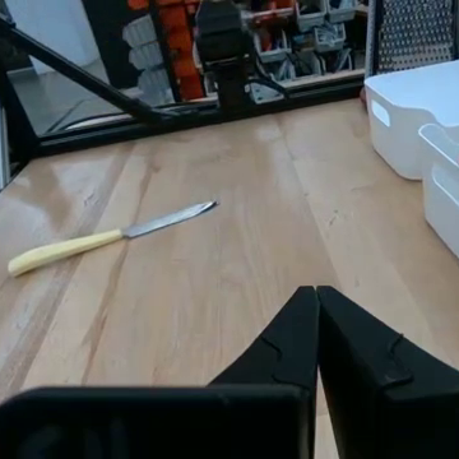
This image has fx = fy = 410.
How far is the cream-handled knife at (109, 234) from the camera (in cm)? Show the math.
Real size ≈ 21.5 cm
Edges: (7, 268), (214, 201)
Apparent size = √((214 − 7)² + (268 − 201)²) = 218 px
Distance from the camera = focal length × real size / apparent size = 410 × 21.5 / 218 = 40.4 cm
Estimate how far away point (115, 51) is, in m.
3.517
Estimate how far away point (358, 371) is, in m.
0.065
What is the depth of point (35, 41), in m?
0.609
